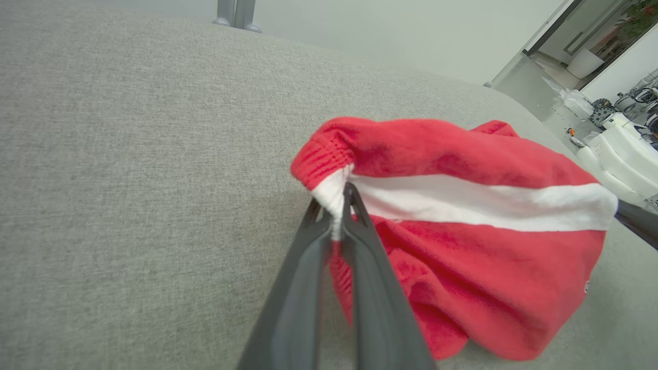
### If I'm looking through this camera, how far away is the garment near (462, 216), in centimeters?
11.7 centimeters

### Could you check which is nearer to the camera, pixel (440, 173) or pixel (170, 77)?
pixel (440, 173)

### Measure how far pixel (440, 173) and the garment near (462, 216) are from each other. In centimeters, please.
2.9 centimeters

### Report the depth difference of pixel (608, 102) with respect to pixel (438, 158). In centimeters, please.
249.2 centimeters

